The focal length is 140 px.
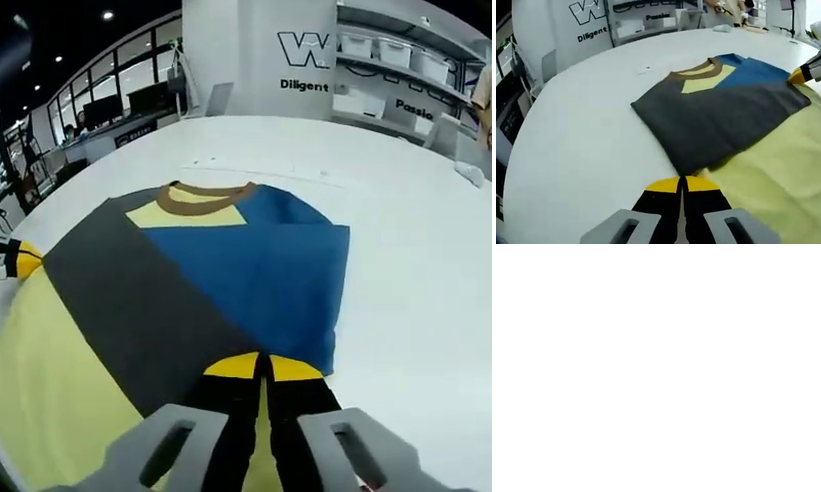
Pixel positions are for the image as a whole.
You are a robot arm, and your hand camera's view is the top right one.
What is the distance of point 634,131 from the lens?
18.9 centimetres

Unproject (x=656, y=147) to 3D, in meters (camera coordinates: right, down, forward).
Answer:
(-0.002, 0.030, 0.162)

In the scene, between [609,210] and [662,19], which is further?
[662,19]

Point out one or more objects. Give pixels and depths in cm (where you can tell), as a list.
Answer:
- yellow template [798, 174]
- white table [575, 148]: 18.6 cm
- shirt [719, 110]: 17.7 cm

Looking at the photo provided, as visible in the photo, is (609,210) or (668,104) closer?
(609,210)

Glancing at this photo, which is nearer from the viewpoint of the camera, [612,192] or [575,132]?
[612,192]

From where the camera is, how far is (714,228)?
0.047 metres

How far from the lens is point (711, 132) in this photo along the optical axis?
15.2 centimetres

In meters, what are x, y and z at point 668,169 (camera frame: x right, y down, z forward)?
(0.010, 0.049, 0.138)

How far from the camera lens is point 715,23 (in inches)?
39.65

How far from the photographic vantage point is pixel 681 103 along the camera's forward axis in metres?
0.205

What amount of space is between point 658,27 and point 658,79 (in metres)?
2.396

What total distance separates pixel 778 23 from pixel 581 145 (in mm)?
5104

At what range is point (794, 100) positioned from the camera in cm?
15.8

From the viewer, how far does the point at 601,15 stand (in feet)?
5.586

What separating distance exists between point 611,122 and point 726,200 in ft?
0.625

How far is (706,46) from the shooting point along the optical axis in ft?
1.488

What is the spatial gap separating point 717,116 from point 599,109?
8.16 inches
